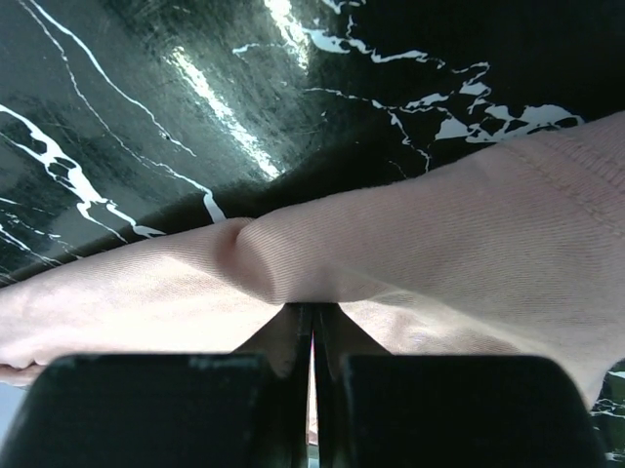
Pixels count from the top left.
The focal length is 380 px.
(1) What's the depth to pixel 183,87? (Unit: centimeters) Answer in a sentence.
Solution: Its depth is about 9.0cm.
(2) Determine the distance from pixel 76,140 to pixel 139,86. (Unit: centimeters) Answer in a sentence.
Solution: My estimate is 3.5cm.
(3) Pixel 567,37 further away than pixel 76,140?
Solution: nope
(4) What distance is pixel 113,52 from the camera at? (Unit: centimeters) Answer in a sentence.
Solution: Its depth is about 8.6cm.
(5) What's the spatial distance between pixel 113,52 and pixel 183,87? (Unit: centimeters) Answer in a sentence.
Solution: It comes to 1.6cm.
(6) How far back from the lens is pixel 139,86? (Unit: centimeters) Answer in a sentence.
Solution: It's roughly 9.2cm from the lens.
